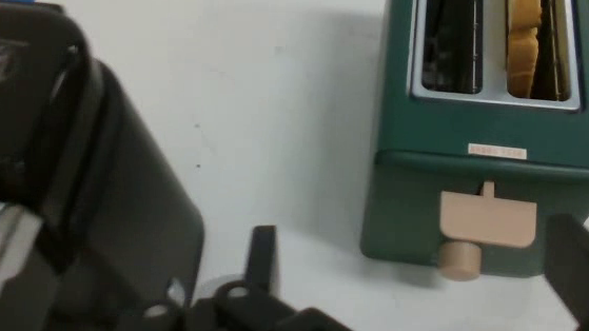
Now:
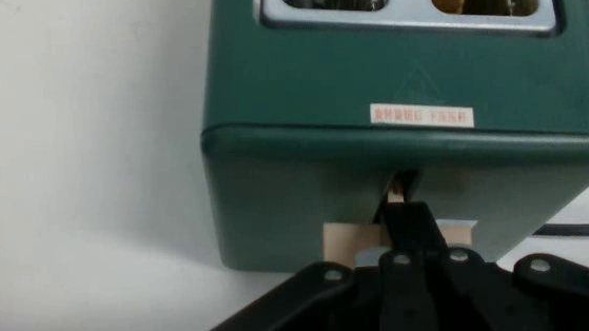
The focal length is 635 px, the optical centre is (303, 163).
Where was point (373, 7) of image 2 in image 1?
[473, 92]
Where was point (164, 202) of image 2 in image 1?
[323, 211]
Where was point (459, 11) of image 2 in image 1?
[526, 95]
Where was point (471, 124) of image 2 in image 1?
[524, 158]
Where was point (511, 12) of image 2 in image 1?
[557, 98]
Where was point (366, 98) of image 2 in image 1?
[466, 140]
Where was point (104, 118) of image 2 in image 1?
[286, 153]
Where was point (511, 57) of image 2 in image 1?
[551, 123]
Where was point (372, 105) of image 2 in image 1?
[469, 144]
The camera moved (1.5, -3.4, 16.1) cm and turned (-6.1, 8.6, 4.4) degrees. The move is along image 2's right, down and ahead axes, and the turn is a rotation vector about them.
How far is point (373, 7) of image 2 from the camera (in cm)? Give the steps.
Same point in image 1: (473, 92)
Lens distortion: small
Without the rotation = (473, 92) rotated by (6.1, -8.6, -4.4) degrees = (368, 16)
Parallax in y = 16 - 7 = 9 px, too small to triangulate
Depth ~ 20.7 cm
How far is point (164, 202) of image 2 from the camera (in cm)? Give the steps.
Same point in image 1: (323, 211)
Lens distortion: small
Without the rotation = (323, 211) rotated by (6.1, -8.6, -4.4) degrees = (228, 145)
Parallax in x = 228 - 164 = 64 px
Pixels from centre = 228 - 303 = -75 px
Depth = (focal length * move right - pixels from centre * move ahead) / parallax = (635 * 1.5 - (-75) * 16.1) / 64 = (952.5 - (-1207.5)) / 64 = 2160 / 64 = 33.8 cm
